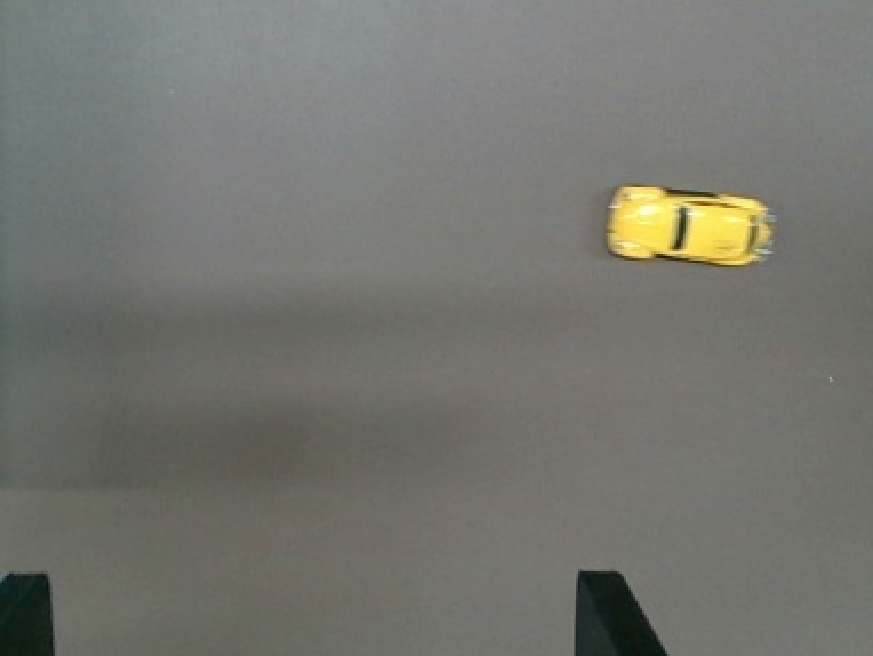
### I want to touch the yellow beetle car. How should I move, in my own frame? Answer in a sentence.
The gripper-frame move from the fingertips to the yellow beetle car is 208 mm to the right, 45 mm up and 395 mm forward.

